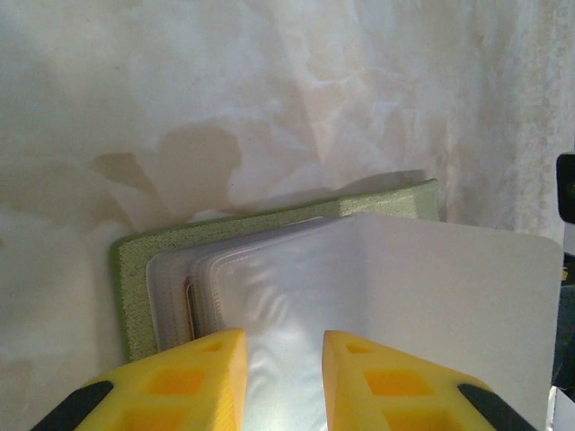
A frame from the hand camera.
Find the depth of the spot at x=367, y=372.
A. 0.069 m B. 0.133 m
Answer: A
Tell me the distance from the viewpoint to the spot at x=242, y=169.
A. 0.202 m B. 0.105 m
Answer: B
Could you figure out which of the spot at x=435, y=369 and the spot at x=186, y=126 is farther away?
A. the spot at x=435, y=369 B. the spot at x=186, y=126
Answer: B
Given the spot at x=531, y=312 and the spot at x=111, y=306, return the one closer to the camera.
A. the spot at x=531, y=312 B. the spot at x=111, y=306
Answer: B
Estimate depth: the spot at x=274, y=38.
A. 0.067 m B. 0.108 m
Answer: B
